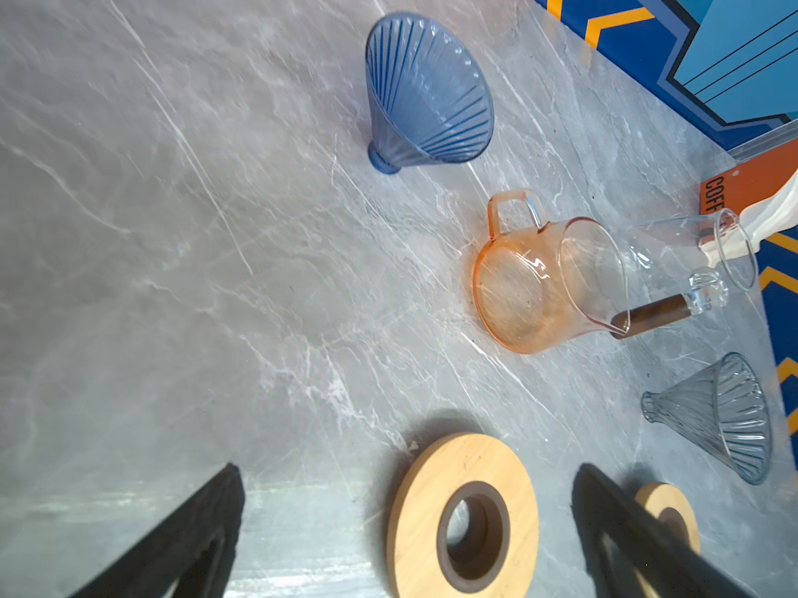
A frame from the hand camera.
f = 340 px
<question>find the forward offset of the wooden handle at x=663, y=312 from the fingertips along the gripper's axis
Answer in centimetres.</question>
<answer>19.9 centimetres along the approach axis.</answer>
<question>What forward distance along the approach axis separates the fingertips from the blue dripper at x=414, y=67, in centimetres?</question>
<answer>Approximately 20.9 centimetres.</answer>
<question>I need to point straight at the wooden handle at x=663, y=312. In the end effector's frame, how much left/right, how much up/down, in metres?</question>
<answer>Move 0.233 metres right and 0.063 metres down.</answer>
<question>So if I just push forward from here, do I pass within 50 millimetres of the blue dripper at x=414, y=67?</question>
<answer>no</answer>
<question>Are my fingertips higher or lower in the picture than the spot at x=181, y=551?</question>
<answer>The fingertips are higher in the picture.</answer>
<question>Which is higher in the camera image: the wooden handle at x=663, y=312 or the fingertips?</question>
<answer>The wooden handle at x=663, y=312 is higher in the camera image.</answer>
